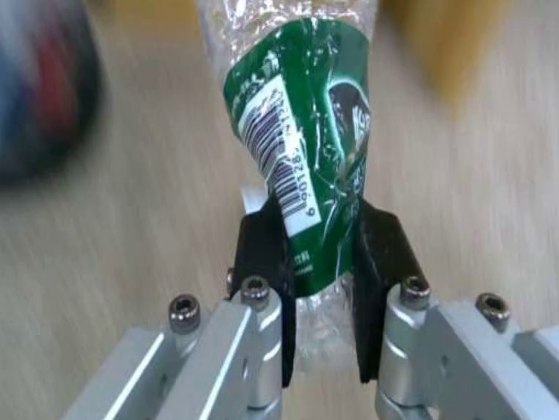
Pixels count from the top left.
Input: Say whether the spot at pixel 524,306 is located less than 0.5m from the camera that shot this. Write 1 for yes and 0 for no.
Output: 1
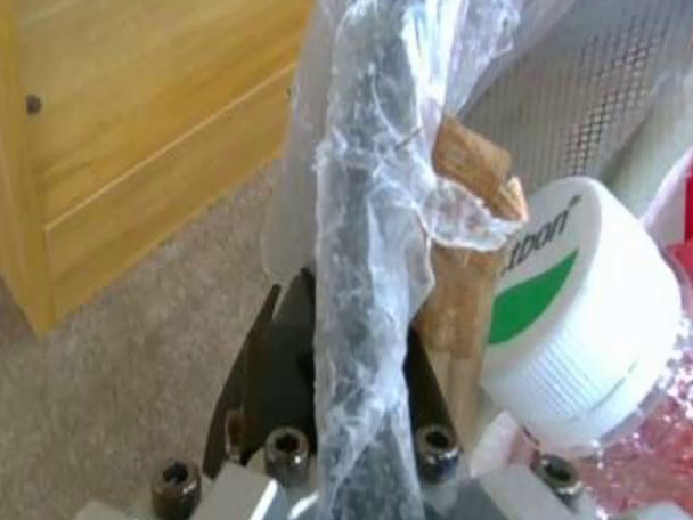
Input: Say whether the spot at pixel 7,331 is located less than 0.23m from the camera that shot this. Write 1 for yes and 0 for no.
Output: 0
